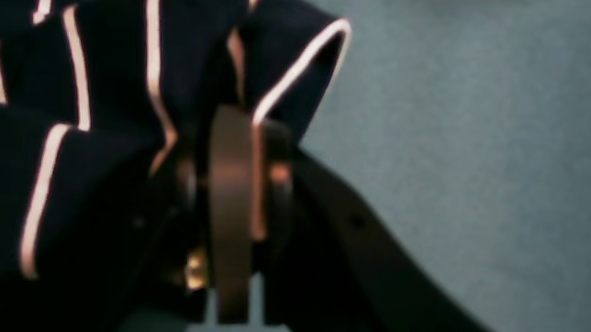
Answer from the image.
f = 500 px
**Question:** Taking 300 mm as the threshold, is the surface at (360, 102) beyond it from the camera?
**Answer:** No

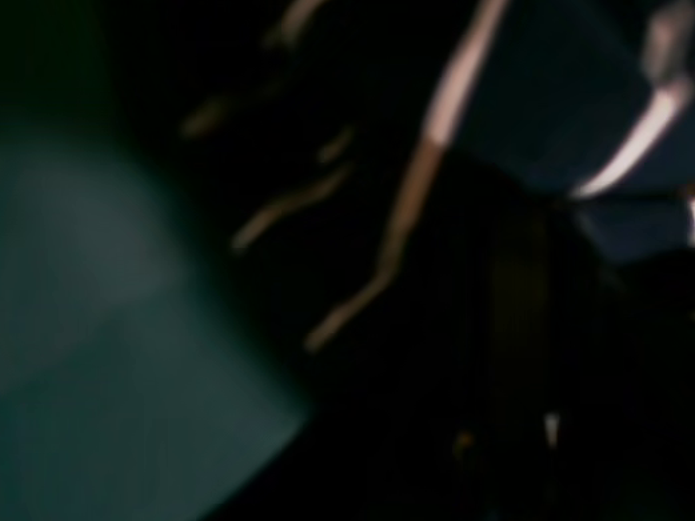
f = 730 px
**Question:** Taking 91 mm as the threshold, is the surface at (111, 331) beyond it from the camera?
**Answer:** Yes

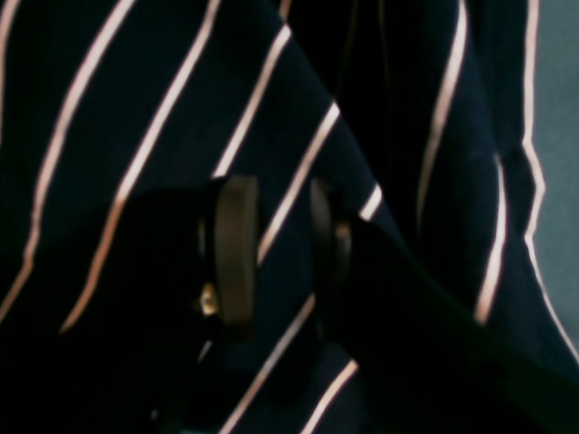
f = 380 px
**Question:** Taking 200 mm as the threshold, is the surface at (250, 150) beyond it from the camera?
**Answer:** No

